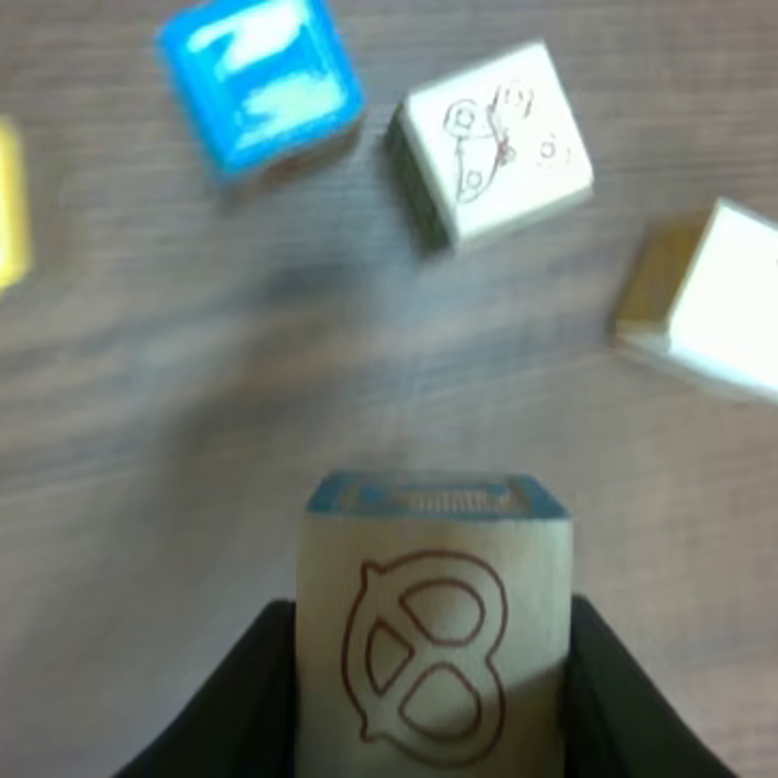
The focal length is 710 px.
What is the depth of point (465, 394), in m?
0.17
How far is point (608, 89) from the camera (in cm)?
16.7
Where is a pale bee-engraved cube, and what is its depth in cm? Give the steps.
Position in the image: (487, 126)
Opposite edges: (463, 72), (524, 224)
Size in pixels = √((524 − 463)² + (224 − 72)²) = 164 px
Actual size ≈ 3.1 cm
Distance = focal length × actual size ÷ size in pixels = 710 × 3.1 ÷ 164 = 13.4 cm
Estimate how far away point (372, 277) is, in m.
0.16
